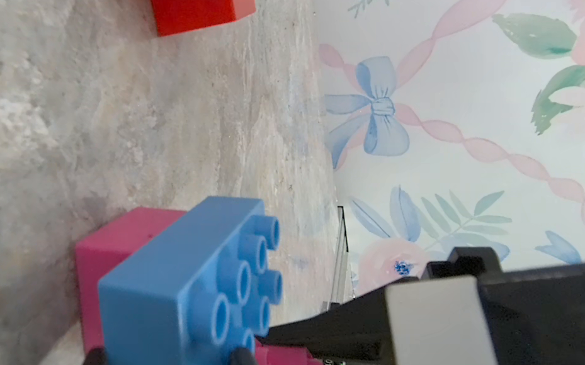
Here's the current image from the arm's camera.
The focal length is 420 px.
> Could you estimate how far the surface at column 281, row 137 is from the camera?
34 centimeters
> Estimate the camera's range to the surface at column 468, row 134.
66 centimeters
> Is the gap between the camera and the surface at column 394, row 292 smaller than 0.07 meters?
no
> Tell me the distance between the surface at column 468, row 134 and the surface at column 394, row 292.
57 centimeters
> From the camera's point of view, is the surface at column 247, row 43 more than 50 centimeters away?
no
